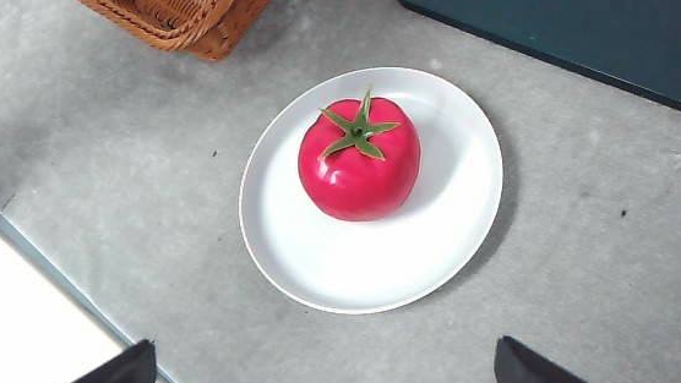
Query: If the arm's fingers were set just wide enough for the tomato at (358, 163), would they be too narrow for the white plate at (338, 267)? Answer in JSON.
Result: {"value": "yes"}
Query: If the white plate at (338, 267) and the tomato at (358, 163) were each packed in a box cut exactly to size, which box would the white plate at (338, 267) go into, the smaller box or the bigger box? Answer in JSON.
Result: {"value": "the bigger box"}
